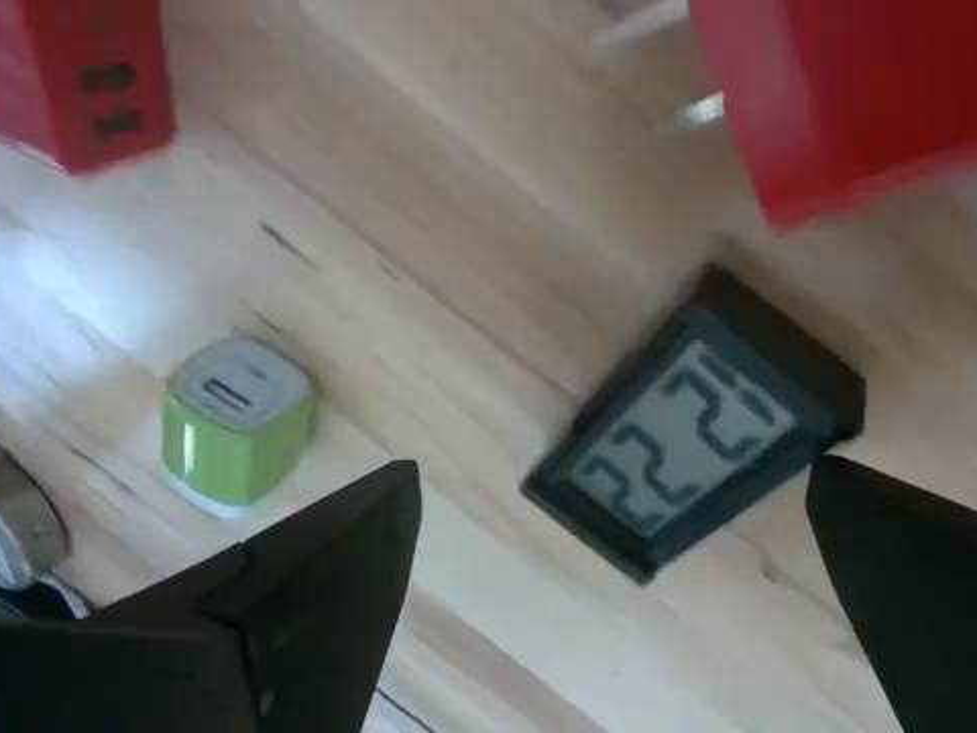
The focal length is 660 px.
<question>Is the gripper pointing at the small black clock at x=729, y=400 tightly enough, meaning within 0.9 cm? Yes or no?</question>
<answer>No.</answer>
